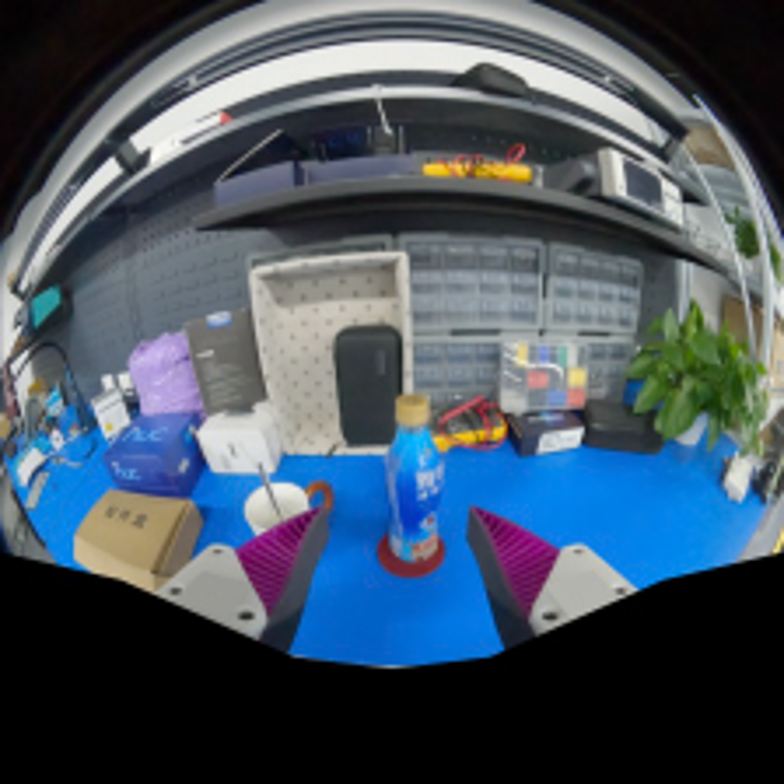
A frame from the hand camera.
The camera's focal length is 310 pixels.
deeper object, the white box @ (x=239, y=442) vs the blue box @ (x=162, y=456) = the white box
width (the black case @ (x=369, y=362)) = 0.104 m
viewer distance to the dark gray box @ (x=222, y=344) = 0.503 m
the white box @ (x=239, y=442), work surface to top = 0.094 m
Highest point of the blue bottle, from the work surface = 0.216 m
